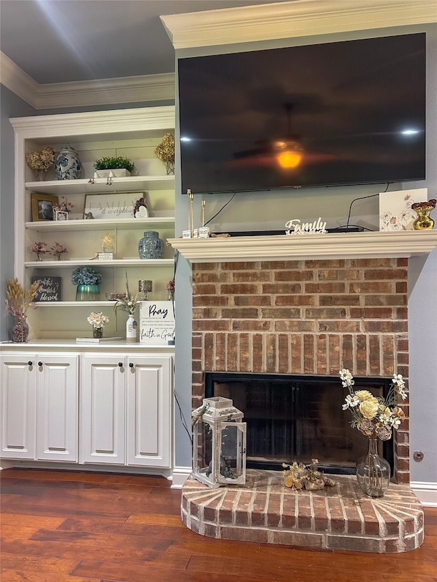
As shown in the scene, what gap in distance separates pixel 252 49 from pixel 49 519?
2.87m

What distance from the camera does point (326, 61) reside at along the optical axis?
7.50ft

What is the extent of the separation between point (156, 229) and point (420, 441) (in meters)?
2.24

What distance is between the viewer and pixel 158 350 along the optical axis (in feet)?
8.71

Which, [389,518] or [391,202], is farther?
[391,202]

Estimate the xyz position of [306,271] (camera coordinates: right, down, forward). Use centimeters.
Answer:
(51, -11, 239)

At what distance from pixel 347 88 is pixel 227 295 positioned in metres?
1.33

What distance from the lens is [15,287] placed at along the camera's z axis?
300cm

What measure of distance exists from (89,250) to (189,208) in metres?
1.16

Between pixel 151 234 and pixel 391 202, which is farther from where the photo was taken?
pixel 151 234

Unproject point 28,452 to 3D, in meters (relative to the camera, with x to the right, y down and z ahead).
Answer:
(-1.28, 1.09, 2.79)

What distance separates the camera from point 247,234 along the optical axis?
96.4 inches

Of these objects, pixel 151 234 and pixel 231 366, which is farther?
pixel 151 234

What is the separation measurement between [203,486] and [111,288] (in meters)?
1.65

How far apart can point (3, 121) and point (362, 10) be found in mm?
2486

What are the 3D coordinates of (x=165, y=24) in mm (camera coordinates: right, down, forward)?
(-314, -1581, 2455)

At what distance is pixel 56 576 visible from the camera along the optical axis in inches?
67.2

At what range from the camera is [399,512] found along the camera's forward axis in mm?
1935

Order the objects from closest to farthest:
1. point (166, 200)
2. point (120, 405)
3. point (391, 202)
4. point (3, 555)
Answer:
1. point (3, 555)
2. point (391, 202)
3. point (120, 405)
4. point (166, 200)

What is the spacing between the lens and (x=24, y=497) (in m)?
2.42

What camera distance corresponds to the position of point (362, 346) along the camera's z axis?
2.32 m

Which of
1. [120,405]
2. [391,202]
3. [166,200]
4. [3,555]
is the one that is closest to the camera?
[3,555]

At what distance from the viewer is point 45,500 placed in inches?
93.4
